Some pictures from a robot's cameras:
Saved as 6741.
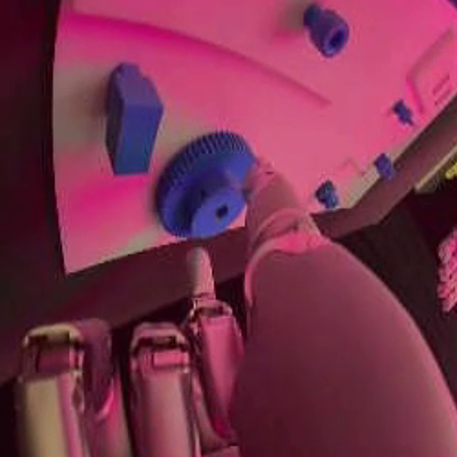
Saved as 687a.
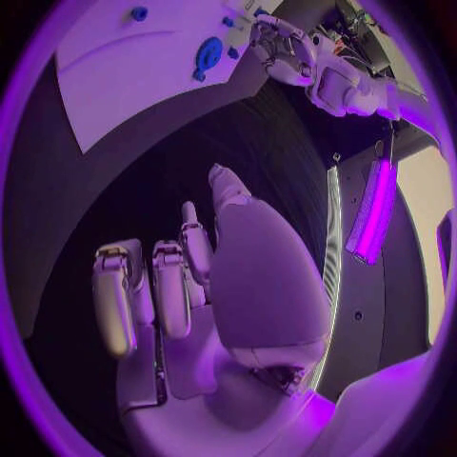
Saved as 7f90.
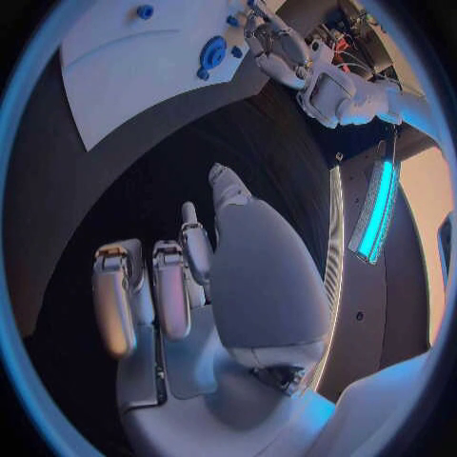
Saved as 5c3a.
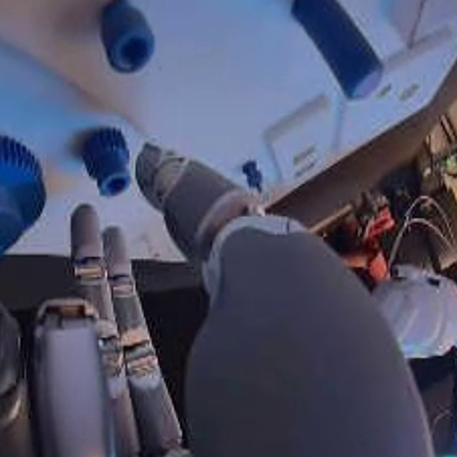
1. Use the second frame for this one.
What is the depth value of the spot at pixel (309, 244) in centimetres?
Around 120.4 cm.
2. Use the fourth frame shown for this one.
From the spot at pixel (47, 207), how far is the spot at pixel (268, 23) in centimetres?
Around 13.4 cm.
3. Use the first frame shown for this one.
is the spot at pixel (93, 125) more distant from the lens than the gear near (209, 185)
No.
